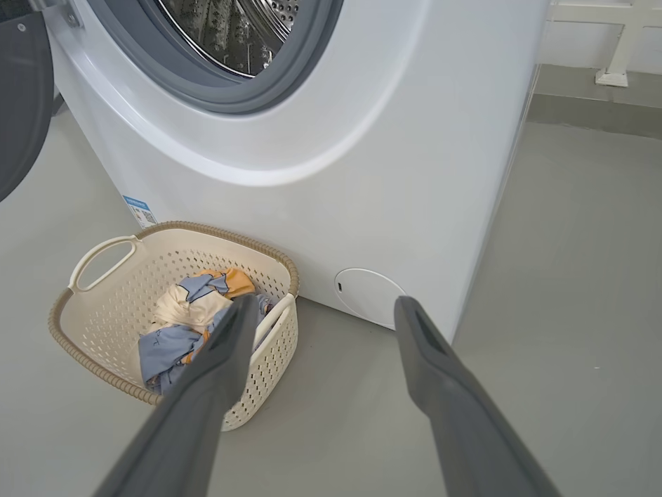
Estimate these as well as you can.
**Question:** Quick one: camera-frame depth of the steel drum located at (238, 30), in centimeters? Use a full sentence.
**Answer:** The steel drum located at (238, 30) sits 56.1 cm from the camera.

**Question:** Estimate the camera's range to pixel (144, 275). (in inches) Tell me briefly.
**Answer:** Pixel (144, 275) has a depth from the camera of 19.9 in.

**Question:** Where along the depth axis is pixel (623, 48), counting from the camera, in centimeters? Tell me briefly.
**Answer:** The camera is separated from pixel (623, 48) by 78.9 cm.

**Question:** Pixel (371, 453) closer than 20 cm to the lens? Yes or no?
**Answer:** No

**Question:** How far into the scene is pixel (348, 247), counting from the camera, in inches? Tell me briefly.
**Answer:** The camera sees pixel (348, 247) at a depth of 16.0 in.

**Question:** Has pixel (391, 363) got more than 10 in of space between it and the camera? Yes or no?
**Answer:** Yes

